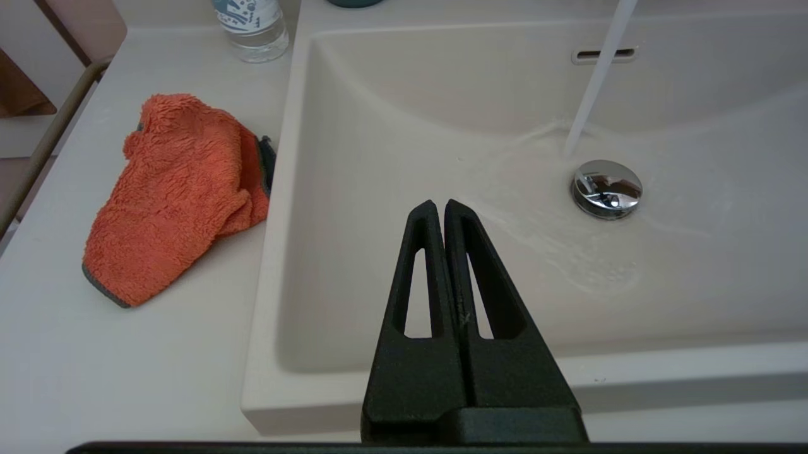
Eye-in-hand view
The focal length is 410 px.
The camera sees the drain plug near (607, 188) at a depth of 17 inches.
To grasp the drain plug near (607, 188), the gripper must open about 3 inches.
